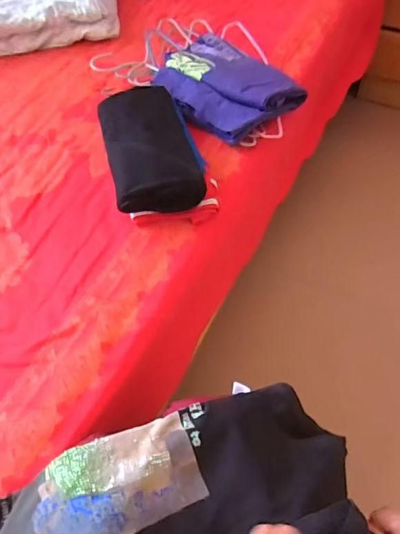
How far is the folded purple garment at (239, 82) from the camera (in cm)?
77.6
